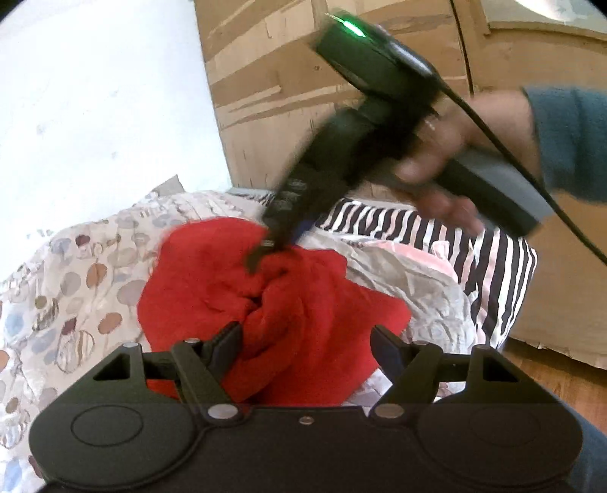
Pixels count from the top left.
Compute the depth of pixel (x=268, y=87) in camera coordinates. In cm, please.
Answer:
102.4 cm.
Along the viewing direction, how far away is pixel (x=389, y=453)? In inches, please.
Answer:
1.8 in.
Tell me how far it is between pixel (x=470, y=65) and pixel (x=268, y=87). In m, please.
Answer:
0.817 m.
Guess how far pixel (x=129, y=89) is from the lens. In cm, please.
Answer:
106.4 cm.
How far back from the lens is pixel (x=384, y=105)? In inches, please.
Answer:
4.4 in.
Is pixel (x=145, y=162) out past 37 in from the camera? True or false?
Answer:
True.
